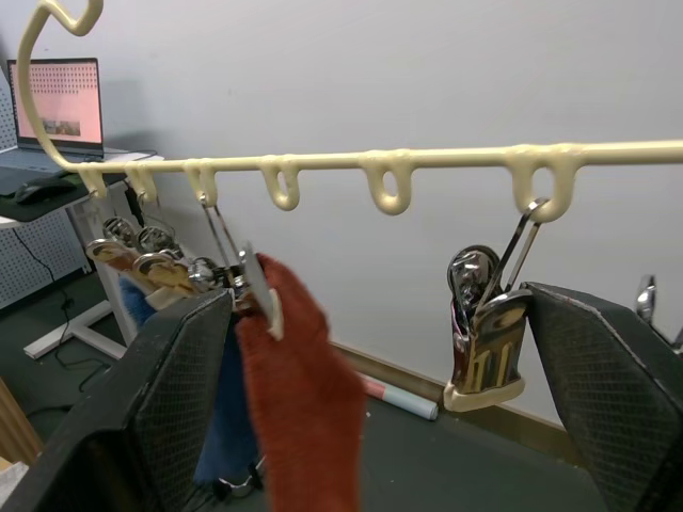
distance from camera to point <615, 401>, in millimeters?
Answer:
70
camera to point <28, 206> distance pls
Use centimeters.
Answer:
90.0
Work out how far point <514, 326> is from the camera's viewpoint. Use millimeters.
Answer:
106
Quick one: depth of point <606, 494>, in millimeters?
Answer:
73
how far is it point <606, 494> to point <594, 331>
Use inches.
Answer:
1.1
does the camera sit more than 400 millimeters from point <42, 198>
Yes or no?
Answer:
yes
